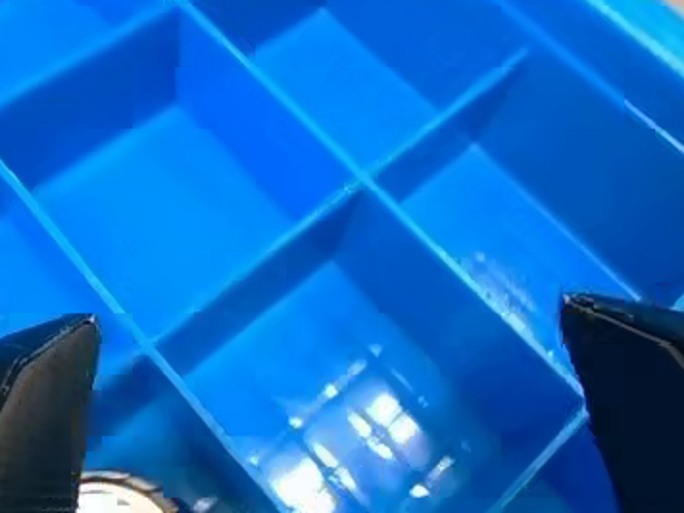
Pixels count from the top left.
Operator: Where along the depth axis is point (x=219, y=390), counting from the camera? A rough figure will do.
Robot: 0.19m
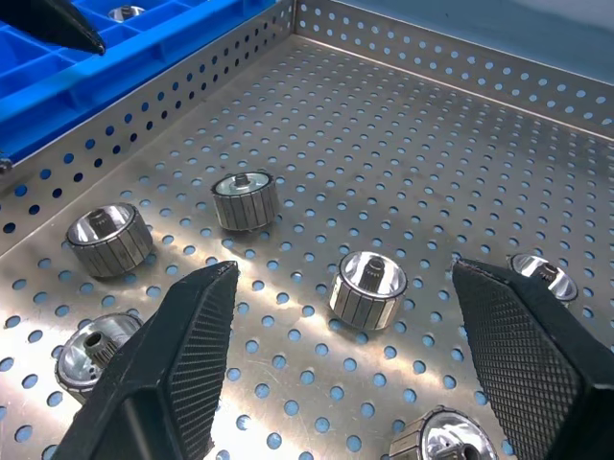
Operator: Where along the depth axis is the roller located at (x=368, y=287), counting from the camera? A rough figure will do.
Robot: 0.19m
